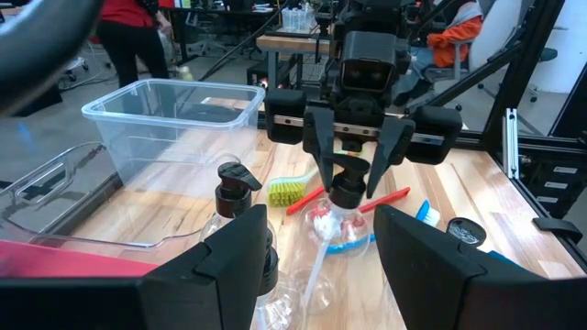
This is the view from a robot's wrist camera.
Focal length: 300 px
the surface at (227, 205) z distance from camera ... 24.0 centimetres
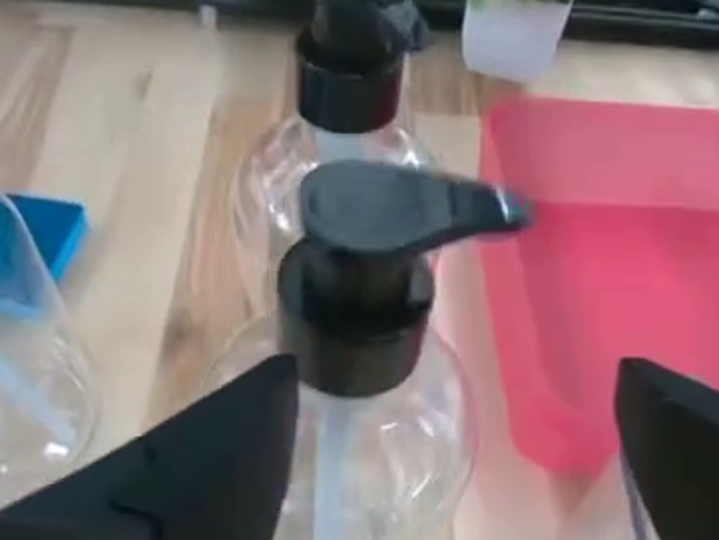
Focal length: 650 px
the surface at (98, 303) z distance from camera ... 32.4 centimetres
